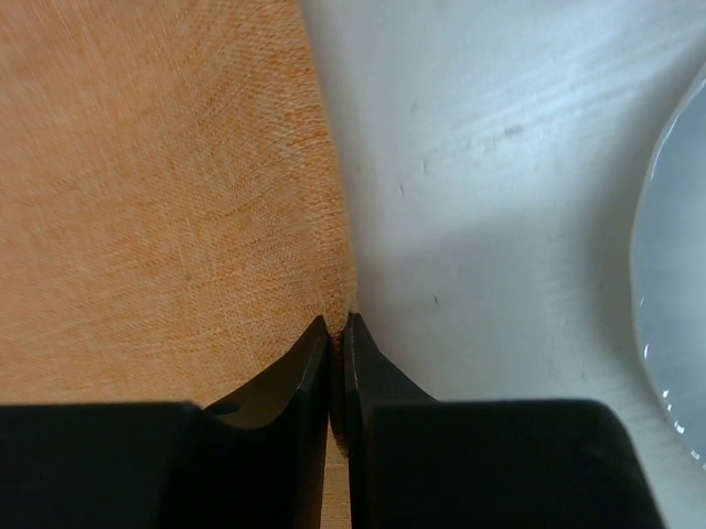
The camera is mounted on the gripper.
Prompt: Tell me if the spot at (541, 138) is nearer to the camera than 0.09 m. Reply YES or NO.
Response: NO.

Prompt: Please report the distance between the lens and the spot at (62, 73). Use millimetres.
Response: 186

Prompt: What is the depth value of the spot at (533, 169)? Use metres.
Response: 0.147

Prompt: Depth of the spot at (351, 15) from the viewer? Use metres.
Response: 0.157

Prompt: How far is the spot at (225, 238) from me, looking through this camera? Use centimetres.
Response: 17.5

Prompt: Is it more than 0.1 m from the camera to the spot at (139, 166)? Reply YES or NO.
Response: YES.

